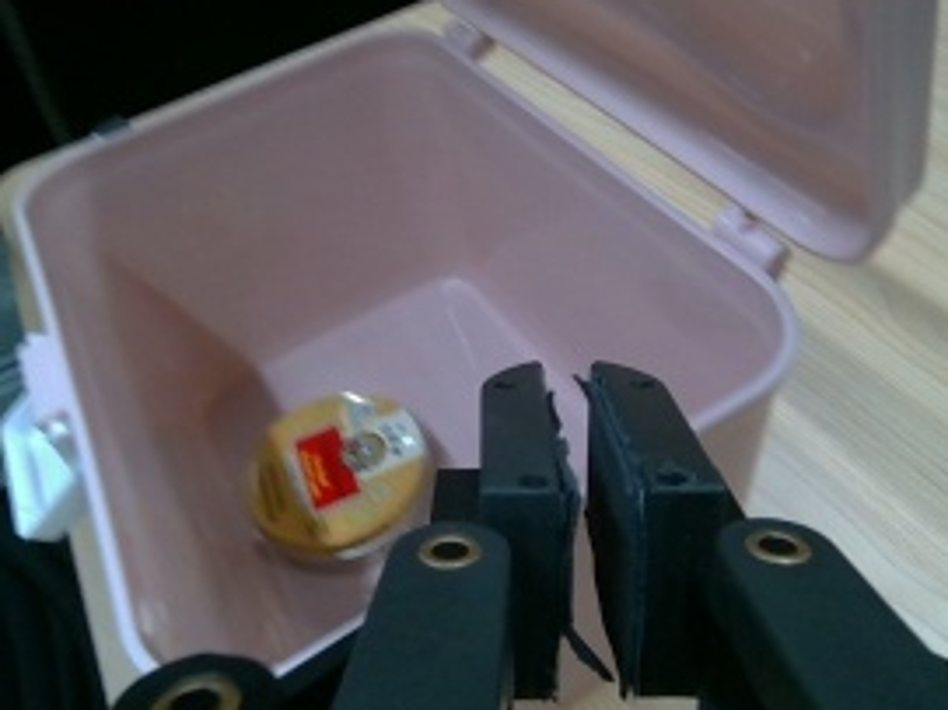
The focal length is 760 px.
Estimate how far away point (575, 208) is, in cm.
25.2
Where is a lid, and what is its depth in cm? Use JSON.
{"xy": [746, 50], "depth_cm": 16.9}
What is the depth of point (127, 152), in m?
0.267
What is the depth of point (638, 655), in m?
0.077
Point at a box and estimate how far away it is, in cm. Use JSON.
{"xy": [341, 229], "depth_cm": 33.5}
